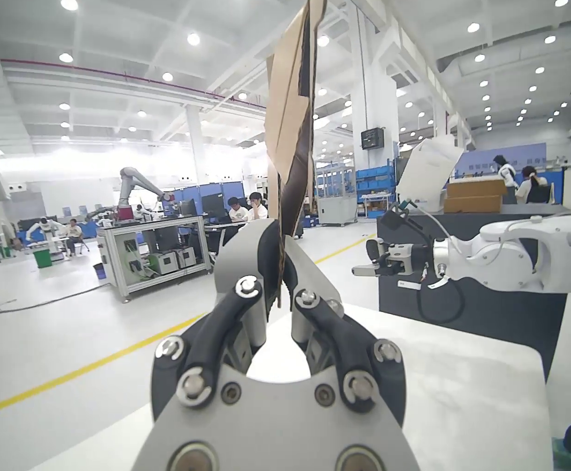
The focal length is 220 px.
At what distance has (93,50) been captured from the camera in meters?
3.827

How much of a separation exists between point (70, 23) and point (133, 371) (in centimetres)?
557.2

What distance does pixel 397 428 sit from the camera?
2.04 inches

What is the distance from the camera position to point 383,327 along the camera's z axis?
592mm

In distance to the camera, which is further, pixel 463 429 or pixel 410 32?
pixel 410 32

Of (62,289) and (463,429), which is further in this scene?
(62,289)

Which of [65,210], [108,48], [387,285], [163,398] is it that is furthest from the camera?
[65,210]

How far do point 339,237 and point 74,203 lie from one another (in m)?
6.704

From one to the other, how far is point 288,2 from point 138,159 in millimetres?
5348

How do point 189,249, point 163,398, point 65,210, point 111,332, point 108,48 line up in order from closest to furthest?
point 163,398
point 111,332
point 189,249
point 108,48
point 65,210

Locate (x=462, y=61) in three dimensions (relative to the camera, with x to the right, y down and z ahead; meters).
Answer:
(4.823, -4.765, 5.711)

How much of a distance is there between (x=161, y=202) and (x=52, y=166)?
446.0 cm

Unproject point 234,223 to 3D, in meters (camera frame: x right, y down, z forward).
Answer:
(-0.768, -0.184, 3.297)

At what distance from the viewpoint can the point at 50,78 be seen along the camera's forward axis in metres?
3.866

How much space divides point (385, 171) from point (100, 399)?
6578mm

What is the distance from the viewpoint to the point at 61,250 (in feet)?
17.178

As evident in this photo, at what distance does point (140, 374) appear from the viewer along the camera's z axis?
1.363 m

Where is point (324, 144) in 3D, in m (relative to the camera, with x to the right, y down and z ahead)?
(1.201, -2.808, 6.890)

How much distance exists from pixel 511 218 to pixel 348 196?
546.0 cm

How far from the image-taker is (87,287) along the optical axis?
3.131 metres

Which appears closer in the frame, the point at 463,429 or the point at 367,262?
the point at 463,429

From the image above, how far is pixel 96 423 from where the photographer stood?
1.016 meters

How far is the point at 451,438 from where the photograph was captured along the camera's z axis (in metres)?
0.297
